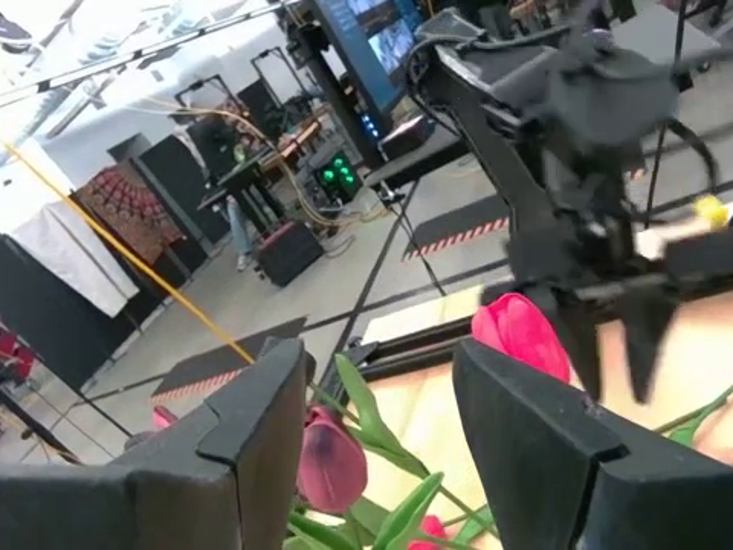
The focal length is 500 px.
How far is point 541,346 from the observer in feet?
0.68

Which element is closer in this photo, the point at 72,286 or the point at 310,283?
the point at 310,283

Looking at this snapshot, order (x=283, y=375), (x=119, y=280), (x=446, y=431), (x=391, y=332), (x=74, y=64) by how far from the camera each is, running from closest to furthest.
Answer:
(x=283, y=375)
(x=446, y=431)
(x=391, y=332)
(x=74, y=64)
(x=119, y=280)

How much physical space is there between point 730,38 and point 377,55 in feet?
9.18

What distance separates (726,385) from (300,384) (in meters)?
0.54

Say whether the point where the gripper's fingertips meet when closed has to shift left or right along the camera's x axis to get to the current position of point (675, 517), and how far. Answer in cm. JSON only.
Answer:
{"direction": "right", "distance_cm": 2.6}

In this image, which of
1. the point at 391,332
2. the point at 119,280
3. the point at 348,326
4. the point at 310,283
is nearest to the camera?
the point at 391,332

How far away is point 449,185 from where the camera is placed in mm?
4053

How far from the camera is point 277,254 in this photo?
4280 millimetres

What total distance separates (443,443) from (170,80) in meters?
5.59

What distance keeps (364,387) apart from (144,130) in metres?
5.61

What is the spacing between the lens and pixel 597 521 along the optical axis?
0.06m

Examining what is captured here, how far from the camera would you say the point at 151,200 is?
17.347ft

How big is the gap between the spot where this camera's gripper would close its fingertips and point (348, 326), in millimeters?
2979

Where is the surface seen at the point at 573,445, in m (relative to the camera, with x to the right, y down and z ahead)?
(0.027, 0.022, 0.065)

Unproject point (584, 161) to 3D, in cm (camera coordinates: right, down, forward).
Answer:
(14.1, -7.4, 32.8)

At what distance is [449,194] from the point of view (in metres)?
3.86

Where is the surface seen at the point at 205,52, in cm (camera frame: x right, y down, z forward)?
(-175.3, -241.4, 529.1)

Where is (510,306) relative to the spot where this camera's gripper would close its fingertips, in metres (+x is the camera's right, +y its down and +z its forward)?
(0.058, -0.007, 0.107)

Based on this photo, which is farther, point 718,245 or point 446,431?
point 446,431

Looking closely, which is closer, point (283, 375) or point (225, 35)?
point (283, 375)

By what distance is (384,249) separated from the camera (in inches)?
148.57

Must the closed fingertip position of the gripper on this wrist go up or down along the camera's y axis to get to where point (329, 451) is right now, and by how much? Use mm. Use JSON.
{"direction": "down", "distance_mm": 55}

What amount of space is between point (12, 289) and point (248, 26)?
3640mm

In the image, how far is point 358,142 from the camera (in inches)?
52.35

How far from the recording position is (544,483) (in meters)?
0.07

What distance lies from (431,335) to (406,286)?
7.483 feet
